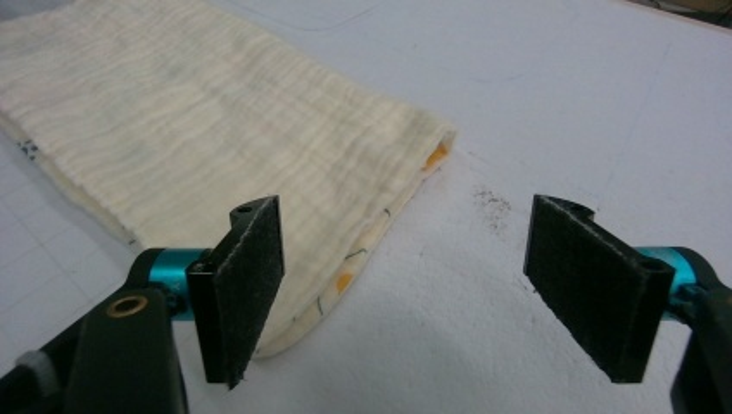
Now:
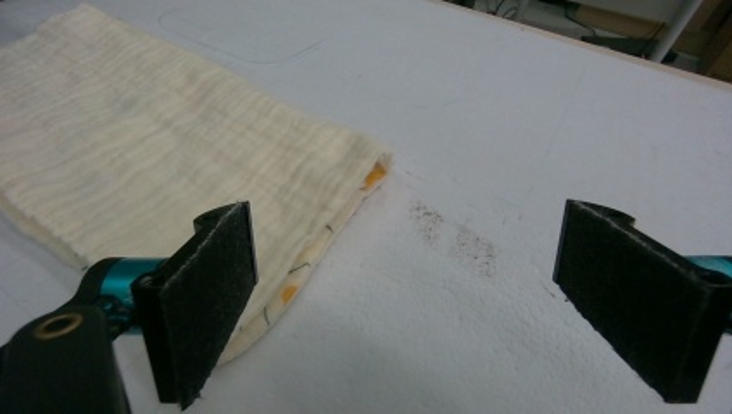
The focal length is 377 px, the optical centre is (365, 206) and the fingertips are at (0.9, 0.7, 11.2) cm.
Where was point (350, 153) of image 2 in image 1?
[410, 129]
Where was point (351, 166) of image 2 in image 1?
[413, 144]
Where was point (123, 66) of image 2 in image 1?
[170, 31]
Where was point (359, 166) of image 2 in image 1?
[423, 144]
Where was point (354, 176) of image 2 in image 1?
[417, 155]
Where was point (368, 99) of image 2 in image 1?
[426, 71]
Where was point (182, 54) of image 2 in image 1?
[229, 18]
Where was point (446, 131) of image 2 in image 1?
[512, 109]
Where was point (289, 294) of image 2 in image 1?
[344, 282]
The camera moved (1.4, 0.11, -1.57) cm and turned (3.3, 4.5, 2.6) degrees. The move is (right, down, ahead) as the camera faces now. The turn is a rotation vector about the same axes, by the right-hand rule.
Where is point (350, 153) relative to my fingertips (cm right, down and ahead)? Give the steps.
Match in image 1: (410, 129)
Lens distortion: small
With the camera's turn undone = (410, 129) rotated by (-3.3, -4.5, -2.6) degrees = (377, 151)
Disparity in x = 377 − 350 = 27 px
Pixels from centre = 377 − 365 = 12 px
Depth = (focal length × move right − pixels from centre × move ahead) ÷ disparity = (377 × 1.4 − 12 × (-1.57)) ÷ 27 = (527.8 − (-18.84)) ÷ 27 = 546.64 ÷ 27 = 20.2 cm
Right of the camera = (x − centre x) × depth ÷ focal length = (350 − 365) × 20.2 ÷ 377 = -0.8 cm
Down from the camera = (y − centre y) × depth ÷ focal length = (153 − 206) × 20.2 ÷ 377 = -2.8 cm
Offset = (right, down, depth) − fingertips = (-0.8, -2.8, 20.2) − (0.9, 0.7, 11.2) = (-1.7, -3.5, 9.0) cm
Is that point where the fingertips would close? no
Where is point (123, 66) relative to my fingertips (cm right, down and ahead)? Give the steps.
Match in image 1: (170, 31)
Lens distortion: small
With the camera's turn undone = (170, 31) rotated by (-3.3, -4.5, -2.6) degrees = (129, 59)
Disparity in y = 59 − 66 = -7 px, too small to triangulate
Depth ≈ 26.1 cm
Right of the camera ≈ -17.0 cm
Down from the camera ≈ -9.8 cm
Offset = (right, down, depth) − fingertips = (-17.0, -9.8, 26.1) − (0.9, 0.7, 11.2) = (-17.9, -10.5, 14.9) cm
Is that point where the fingertips would close? no
